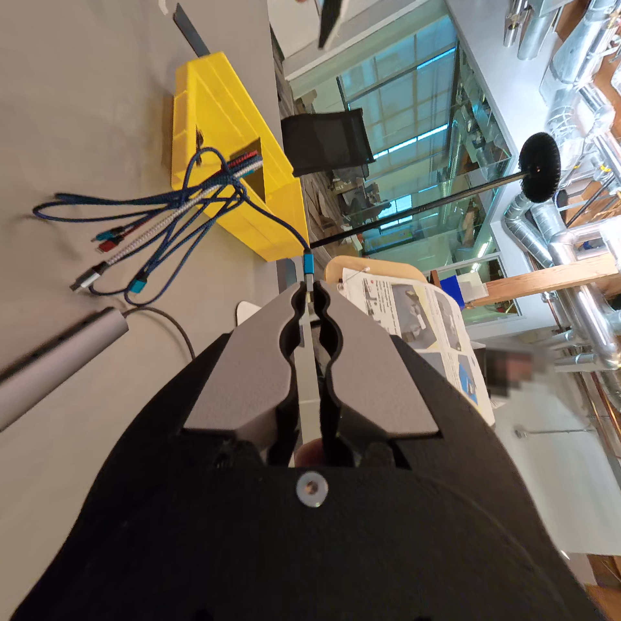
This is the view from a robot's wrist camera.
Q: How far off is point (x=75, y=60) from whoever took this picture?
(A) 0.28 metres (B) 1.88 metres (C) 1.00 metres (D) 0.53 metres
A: A
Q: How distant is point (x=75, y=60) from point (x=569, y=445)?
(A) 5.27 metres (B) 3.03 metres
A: A
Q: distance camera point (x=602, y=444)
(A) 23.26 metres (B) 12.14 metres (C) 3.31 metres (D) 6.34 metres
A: C
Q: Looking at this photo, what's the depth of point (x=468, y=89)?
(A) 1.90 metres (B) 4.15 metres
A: B
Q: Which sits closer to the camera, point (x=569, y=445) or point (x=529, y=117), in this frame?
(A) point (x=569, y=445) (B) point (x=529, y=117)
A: B
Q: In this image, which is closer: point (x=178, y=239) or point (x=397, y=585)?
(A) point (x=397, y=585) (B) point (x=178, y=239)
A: A
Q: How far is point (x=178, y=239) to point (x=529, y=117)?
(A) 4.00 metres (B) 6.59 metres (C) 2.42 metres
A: A
